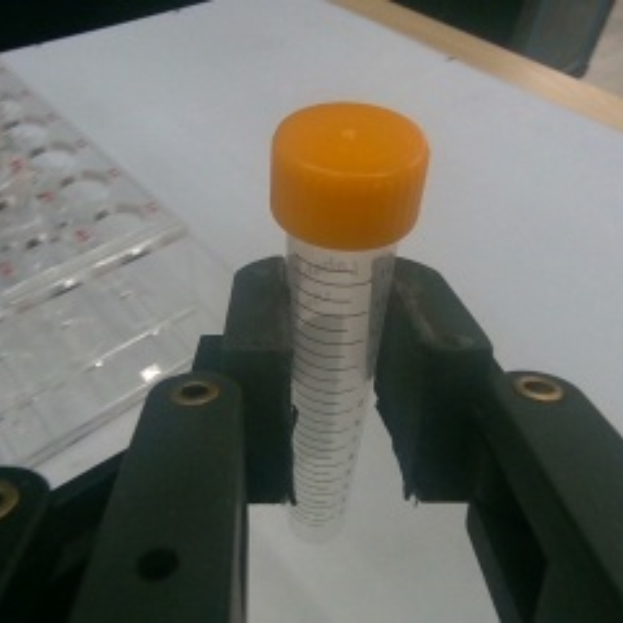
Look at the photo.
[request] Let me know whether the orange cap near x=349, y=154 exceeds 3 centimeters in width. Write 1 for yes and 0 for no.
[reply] 0
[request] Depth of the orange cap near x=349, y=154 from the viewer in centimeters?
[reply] 6.4
